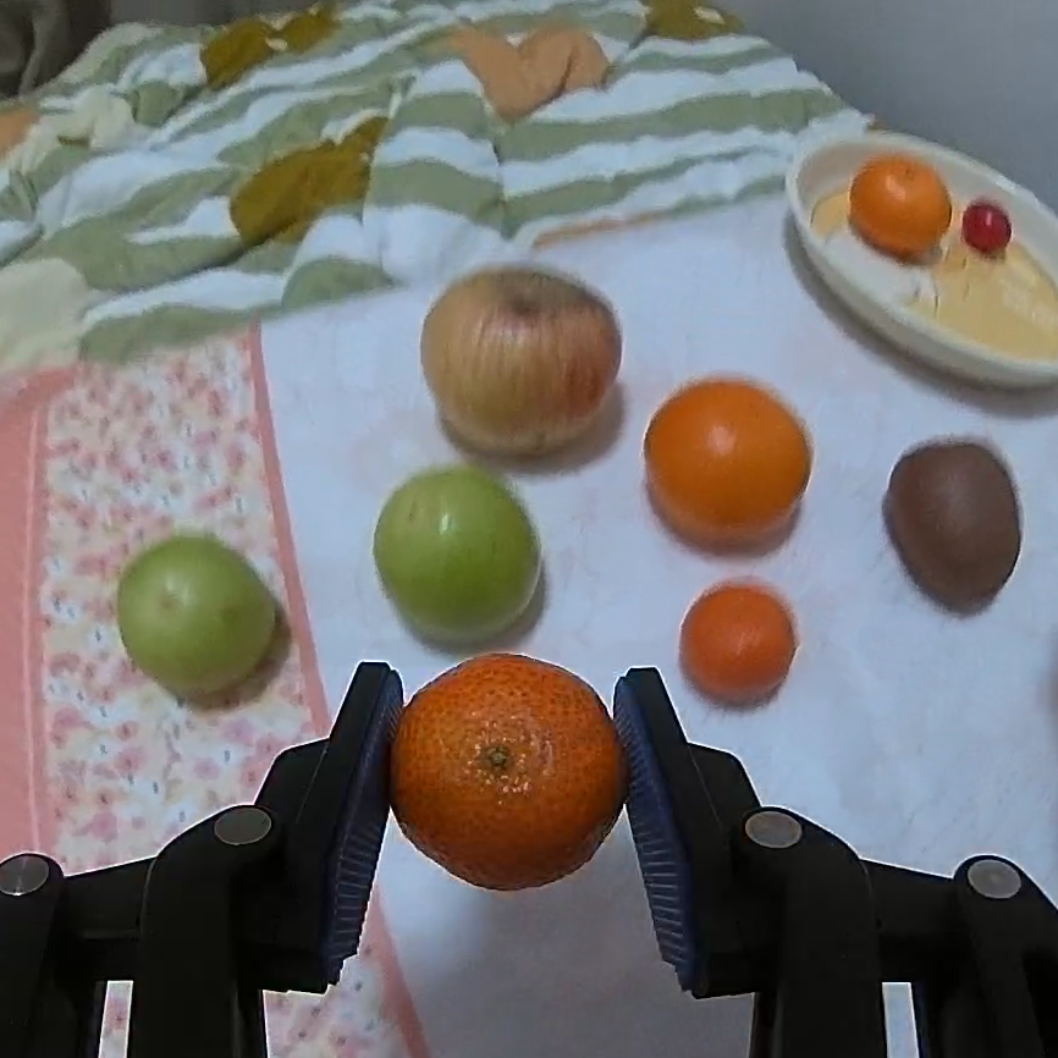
In this picture, how far from the camera is the flowered quilt located at 186,186 (centimetres)? A rough figure will do. Just the number.

70

Not the pixel distance, the real one: how far is the flowered quilt located at 186,186 from the green fruit located at 457,556 (centimetres)? A rough figure will do. Just the number.

68

I'm curious how wide the green fruit located at 457,556 is. Give it in centimetres. A rough figure will do. Just the number.

5

